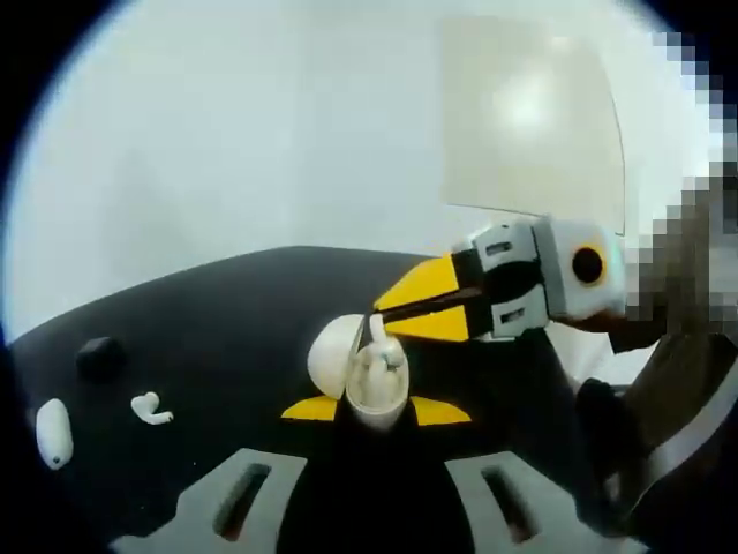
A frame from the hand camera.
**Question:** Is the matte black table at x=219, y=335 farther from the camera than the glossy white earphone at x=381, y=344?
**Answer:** yes

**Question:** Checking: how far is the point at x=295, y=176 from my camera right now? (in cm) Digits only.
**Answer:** 75.0

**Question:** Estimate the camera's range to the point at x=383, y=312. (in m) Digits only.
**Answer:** 0.134

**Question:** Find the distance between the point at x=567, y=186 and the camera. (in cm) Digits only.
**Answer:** 47.7

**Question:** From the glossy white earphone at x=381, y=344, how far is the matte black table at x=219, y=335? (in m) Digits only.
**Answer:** 0.175

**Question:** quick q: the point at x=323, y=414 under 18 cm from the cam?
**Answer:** yes

